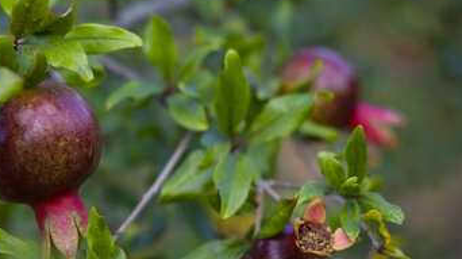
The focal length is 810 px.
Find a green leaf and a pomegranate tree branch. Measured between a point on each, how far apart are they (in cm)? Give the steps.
Green leaf: at (401, 256), depth ≈ 32.6 cm
Pomegranate tree branch: at (156, 185), depth ≈ 35.8 cm
Offset across the image ≈ 10.2 cm
Depth offset = 35.8 - 32.6 = 3.2 cm
Straight-line distance = sqrt(offset across the image^2 + depth offset^2) = sqrt(10.2^2 + 3.2^2) = 10.7 cm
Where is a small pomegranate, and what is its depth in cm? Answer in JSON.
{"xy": [42, 159], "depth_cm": 30.7}
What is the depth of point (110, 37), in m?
0.330
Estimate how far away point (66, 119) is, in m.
0.310
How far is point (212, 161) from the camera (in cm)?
37.3
